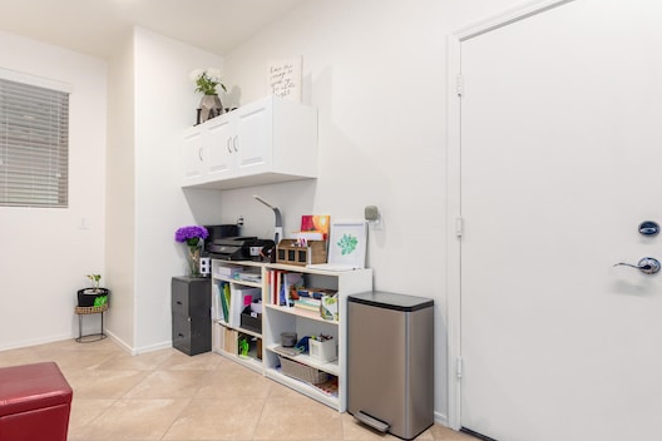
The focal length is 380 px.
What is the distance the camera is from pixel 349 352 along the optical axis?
222 cm

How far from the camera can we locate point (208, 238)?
352 centimetres

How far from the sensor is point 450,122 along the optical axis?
6.90 feet

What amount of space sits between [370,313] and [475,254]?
25.1 inches

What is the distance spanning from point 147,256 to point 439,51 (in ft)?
9.24

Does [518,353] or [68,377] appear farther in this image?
[68,377]

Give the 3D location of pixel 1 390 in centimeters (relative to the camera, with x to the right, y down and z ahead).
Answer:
(-129, 67, 147)

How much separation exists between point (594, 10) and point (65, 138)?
13.9ft

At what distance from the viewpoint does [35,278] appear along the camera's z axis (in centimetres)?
350

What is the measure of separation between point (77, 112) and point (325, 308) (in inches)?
129

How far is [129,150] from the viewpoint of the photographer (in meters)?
3.39

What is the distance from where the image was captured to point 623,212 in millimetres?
1589

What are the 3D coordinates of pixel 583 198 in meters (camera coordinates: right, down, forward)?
(1.09, -0.09, 1.69)

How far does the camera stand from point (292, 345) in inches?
106

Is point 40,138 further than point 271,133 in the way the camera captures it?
Yes

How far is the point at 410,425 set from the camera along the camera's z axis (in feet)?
6.40

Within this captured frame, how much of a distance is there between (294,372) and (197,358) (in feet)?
3.40

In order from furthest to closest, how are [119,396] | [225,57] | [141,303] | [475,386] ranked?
[225,57]
[141,303]
[119,396]
[475,386]

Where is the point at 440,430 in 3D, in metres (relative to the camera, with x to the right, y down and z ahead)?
(0.59, 1.13, 2.07)

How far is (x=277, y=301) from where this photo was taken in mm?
2727

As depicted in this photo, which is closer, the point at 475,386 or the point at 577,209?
the point at 577,209

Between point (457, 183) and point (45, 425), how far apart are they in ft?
7.02

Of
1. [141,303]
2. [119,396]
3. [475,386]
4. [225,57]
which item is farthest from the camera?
[225,57]
